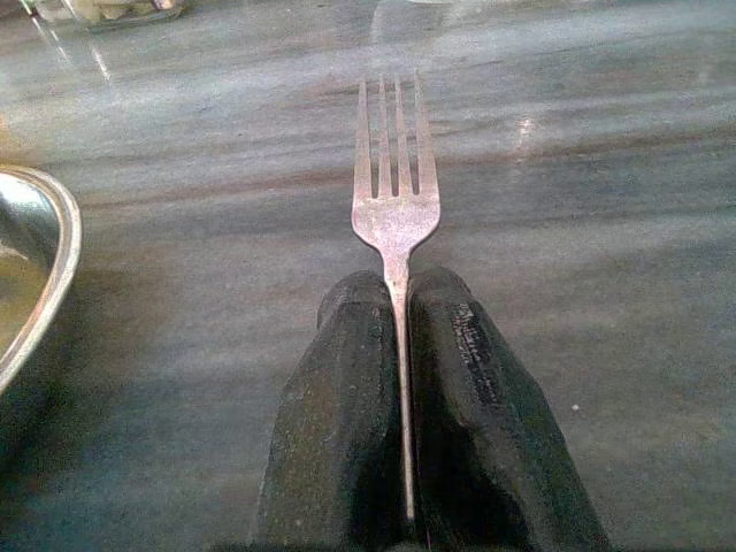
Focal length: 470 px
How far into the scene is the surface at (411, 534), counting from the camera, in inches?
The camera is 2.7 in from the surface at (411, 534).
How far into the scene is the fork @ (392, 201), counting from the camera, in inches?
The camera is 5.3 in from the fork @ (392, 201).
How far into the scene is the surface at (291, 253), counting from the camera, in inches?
The camera is 5.2 in from the surface at (291, 253).
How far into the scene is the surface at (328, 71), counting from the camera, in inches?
The camera is 9.1 in from the surface at (328, 71).
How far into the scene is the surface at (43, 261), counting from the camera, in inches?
The camera is 5.4 in from the surface at (43, 261).
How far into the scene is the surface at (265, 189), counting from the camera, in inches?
The camera is 6.3 in from the surface at (265, 189).
